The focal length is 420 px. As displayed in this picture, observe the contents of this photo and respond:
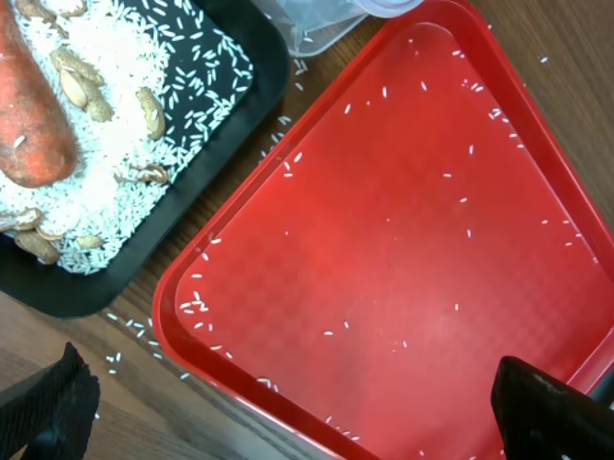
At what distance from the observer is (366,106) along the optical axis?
0.275 metres

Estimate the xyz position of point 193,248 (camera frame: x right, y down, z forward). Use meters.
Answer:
(-0.069, 0.011, 0.251)

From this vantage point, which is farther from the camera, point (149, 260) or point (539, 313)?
point (539, 313)

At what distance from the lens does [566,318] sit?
402 mm

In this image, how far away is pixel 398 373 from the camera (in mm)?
342

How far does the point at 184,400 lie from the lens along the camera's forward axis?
11.12 inches

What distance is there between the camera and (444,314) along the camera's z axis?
1.131 ft

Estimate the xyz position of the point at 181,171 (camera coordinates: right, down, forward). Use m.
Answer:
(-0.074, -0.034, 0.240)

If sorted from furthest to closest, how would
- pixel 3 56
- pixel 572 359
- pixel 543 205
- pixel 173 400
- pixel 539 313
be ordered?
1. pixel 572 359
2. pixel 539 313
3. pixel 543 205
4. pixel 173 400
5. pixel 3 56

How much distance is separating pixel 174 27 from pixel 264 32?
50 millimetres

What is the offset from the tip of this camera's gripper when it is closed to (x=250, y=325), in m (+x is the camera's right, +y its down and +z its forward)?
(-0.035, 0.031, 0.187)

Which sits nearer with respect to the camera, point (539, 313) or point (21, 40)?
point (21, 40)

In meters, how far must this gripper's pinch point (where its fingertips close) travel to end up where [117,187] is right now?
0.178

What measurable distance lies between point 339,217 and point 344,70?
0.095m

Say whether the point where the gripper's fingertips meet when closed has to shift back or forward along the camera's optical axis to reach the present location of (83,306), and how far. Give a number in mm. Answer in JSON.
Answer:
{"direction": "forward", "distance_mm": 124}

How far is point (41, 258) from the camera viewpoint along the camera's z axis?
22.4 centimetres

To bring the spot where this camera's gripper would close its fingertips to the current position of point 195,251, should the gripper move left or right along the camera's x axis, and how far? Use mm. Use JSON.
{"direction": "left", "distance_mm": 65}

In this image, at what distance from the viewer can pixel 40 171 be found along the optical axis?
0.192m

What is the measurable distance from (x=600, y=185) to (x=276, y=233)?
30.4 centimetres

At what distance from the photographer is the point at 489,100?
308 millimetres

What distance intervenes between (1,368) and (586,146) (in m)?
0.462

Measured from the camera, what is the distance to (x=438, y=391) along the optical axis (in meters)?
0.365

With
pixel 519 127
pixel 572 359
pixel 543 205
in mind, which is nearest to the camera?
pixel 519 127

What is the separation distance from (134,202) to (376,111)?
16.4cm

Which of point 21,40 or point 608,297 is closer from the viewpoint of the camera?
point 21,40

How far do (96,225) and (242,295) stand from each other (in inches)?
3.92

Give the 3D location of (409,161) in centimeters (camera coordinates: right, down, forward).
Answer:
(7.3, -4.8, 29.6)
